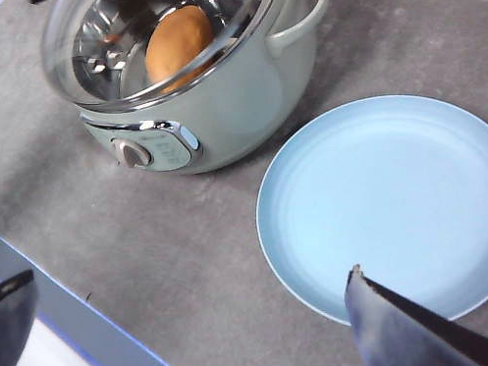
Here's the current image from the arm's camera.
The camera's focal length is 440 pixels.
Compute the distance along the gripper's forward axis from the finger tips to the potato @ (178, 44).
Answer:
32.5 cm in the pointing direction.
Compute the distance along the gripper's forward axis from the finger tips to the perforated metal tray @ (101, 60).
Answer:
37.7 cm in the pointing direction.
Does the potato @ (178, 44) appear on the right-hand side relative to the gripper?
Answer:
no
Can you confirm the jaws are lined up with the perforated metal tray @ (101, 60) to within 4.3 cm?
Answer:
no
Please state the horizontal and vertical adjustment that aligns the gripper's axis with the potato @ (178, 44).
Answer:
It's 1.4 cm left and 5.5 cm up in the gripper's frame.
